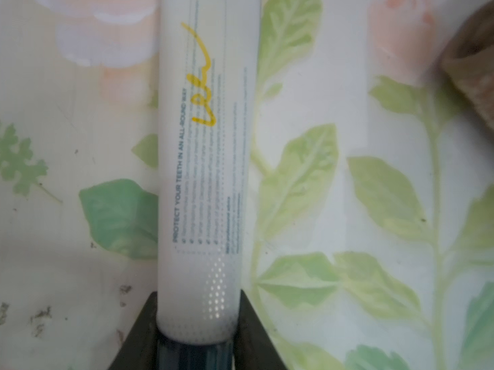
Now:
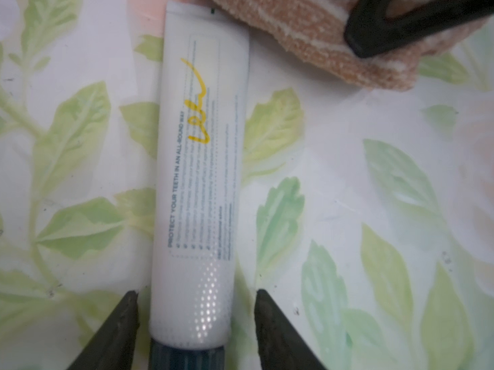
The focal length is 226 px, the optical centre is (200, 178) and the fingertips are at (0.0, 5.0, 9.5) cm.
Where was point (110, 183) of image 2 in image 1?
[330, 240]
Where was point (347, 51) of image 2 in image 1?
out of view
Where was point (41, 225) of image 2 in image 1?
[262, 268]
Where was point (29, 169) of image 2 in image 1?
[254, 208]
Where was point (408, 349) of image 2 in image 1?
out of view
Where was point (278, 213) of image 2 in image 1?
[490, 309]
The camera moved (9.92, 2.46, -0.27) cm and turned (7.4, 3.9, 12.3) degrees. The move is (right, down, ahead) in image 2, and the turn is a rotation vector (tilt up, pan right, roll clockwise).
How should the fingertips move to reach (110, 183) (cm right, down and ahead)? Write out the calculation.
Match in image 1: (330, 240)
Lens distortion: small
Without the rotation = (330, 240) rotated by (-7.4, -3.9, -12.3) degrees = (328, 241)
Parallax in x = 328 - 110 = 218 px
Pixels from centre = 328 - 200 = 128 px
Depth = (focal length · move right - pixels from centre · move ahead) / parallax = (226 · 9.92 - 128 · (-0.27)) / 218 = (2241.92 - (-34.56)) / 218 = 2276.48 / 218 = 10.4 cm
Right of the camera = (x - centre x) · depth / focal length = (110 - 200) · 10.4 / 226 = -4.1 cm
Down from the camera = (y - centre y) · depth / focal length = (183 - 178) · 10.4 / 226 = 0.2 cm
From the fingertips = (right, down, depth) - fingertips = (-4.1, 0.2, 10.4) - (0.0, 5.0, 9.5) = (-4.1, -4.8, 0.9) cm
Would closing now pinch that exact spot? no
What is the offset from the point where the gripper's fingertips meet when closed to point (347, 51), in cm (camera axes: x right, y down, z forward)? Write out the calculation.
Match in image 1: out of view, so can't triangulate
Estimated depth ≈ 10.1 cm
Right of the camera ≈ 6.6 cm
Down from the camera ≈ -5.3 cm
From the fingertips = (right, down, depth) - fingertips = (6.6, -5.3, 10.1) - (0.0, 5.0, 9.5) = (6.6, -10.3, 0.6) cm
Would closing now pinch that exact spot? no
